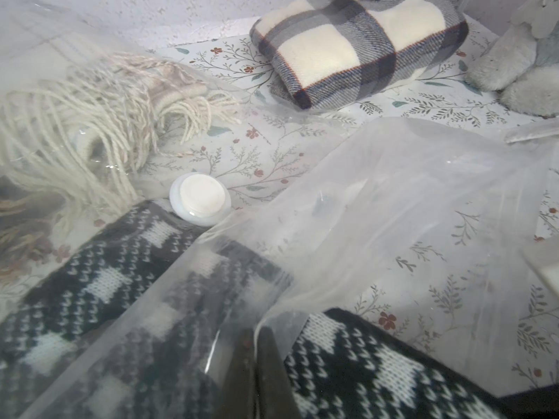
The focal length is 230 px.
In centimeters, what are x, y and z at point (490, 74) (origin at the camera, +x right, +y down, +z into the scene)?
(27.8, -16.8, 33.0)

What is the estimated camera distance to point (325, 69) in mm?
277

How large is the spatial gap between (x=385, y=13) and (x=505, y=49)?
0.152 m

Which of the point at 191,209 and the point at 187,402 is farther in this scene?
the point at 191,209

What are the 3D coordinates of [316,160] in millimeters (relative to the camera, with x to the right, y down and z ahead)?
(40, -52, 269)

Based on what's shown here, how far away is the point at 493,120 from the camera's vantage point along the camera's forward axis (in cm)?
31.9

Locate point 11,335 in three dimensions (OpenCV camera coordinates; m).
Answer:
(-0.133, 0.059, 0.106)

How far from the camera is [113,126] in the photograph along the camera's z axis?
0.662 feet

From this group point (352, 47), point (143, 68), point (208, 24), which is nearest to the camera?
point (143, 68)

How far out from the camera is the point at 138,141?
8.75 inches

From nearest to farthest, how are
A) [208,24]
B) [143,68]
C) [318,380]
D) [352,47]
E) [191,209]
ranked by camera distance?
1. [318,380]
2. [191,209]
3. [143,68]
4. [352,47]
5. [208,24]

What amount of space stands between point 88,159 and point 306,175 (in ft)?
0.653

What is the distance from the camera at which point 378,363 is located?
11.4cm

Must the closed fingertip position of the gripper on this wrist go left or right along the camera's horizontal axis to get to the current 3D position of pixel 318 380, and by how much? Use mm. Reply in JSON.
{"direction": "right", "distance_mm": 25}

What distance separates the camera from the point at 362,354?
11.6cm

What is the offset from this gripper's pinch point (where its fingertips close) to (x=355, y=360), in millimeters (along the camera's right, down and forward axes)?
(43, 18, 20)

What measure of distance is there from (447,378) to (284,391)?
0.088 meters

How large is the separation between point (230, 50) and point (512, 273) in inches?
16.97

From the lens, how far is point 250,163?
0.260 meters

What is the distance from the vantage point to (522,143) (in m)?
0.302

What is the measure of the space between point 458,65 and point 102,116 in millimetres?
481

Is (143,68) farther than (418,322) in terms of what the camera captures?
Yes

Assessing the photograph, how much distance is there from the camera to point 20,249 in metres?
0.192

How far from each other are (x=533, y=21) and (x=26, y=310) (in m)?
0.517

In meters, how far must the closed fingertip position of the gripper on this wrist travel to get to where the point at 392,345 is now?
0.064

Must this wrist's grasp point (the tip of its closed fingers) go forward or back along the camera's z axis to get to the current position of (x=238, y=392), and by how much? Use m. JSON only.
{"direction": "back", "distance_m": 0.030}

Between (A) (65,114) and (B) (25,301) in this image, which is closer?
(B) (25,301)
